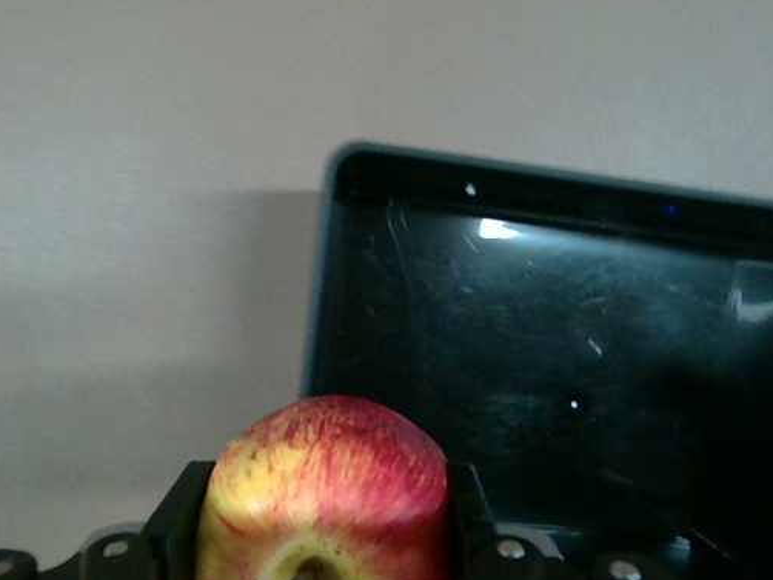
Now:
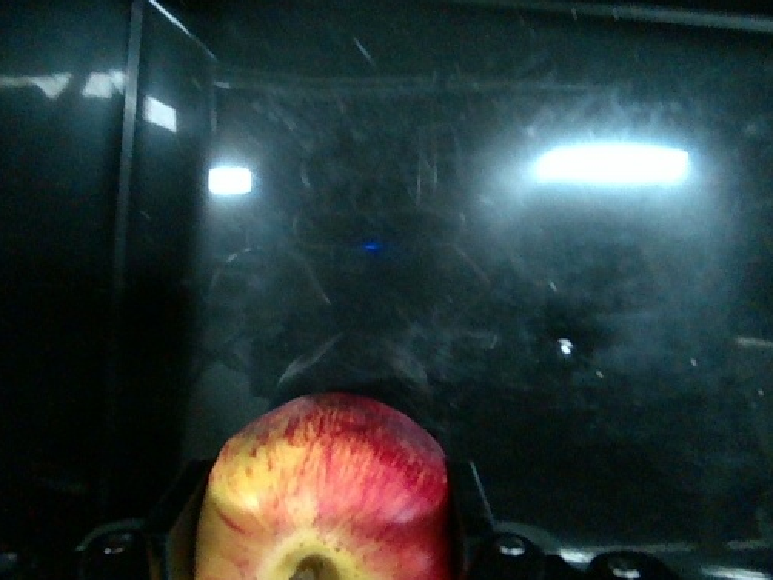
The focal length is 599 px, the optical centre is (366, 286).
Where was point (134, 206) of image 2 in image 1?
[336, 328]
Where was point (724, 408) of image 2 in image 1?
[656, 435]
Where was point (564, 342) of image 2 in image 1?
[572, 401]
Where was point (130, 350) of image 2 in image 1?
hidden
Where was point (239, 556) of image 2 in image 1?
moved
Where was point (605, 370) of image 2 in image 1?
[595, 416]
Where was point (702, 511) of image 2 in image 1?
[646, 492]
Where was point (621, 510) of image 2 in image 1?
[603, 493]
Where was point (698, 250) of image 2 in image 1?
[643, 351]
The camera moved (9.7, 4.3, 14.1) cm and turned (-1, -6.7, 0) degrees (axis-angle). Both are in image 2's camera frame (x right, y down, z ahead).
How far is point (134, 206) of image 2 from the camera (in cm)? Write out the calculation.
Match in image 1: (336, 328)
Lens distortion: small
Without the rotation = (336, 328) rotated by (1, 6.7, 0) degrees = (406, 318)
Parallax in x = 406 - 134 = 272 px
Pixels from centre = 406 - 366 = 40 px
Depth = (focal length × move right - pixels from centre × move ahead) / parallax = (599 × 9.7 - 40 × 14.1) / 272 = (5810.3 - 564) / 272 = 5246.3 / 272 = 19.3 cm
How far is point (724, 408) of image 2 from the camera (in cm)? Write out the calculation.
Match in image 1: (656, 435)
Lens distortion: small
Without the rotation = (656, 435) rotated by (1, 6.7, 0) degrees = (747, 434)
Parallax in y = 434 - 408 = 26 px
Pixels from centre = 434 - 286 = 148 px
Depth = (focal length × move down - pixels from centre × move ahead) / parallax = (599 × 4.3 - 148 × 14.1) / 26 = (2575.7 - 2086.8) / 26 = 488.9 / 26 = 18.8 cm
